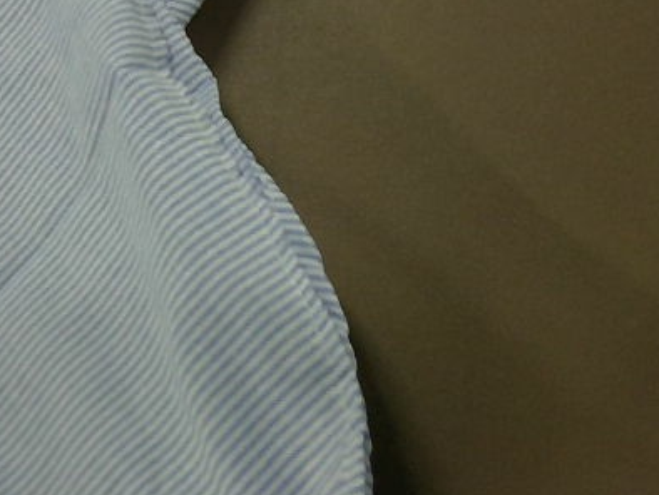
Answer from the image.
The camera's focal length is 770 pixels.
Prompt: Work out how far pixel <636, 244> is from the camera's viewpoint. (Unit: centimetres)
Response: Estimated at 20.4 centimetres.

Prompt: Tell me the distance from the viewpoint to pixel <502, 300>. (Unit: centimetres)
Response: Estimated at 20.6 centimetres.

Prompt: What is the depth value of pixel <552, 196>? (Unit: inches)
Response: 8.2 inches or so.

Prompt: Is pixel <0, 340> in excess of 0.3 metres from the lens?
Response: nope

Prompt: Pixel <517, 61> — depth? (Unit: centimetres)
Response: Approximately 21.4 centimetres.

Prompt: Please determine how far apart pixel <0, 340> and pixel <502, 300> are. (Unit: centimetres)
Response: Estimated: 13.5 centimetres.

